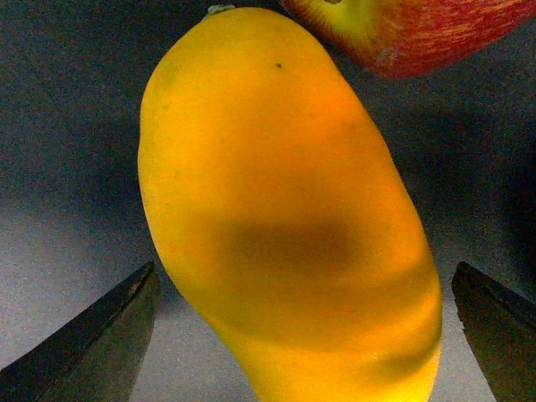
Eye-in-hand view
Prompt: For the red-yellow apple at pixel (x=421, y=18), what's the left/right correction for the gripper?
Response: 2.1cm to the right, more or less.

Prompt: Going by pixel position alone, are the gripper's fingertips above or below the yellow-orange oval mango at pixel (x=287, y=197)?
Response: The gripper's fingertips appear below the yellow-orange oval mango at pixel (x=287, y=197) in the shot.

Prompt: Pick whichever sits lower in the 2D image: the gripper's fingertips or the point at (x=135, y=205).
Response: In the 2D image, the gripper's fingertips appear lower than the point at (x=135, y=205).

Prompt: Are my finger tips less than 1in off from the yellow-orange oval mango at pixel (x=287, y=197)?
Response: No

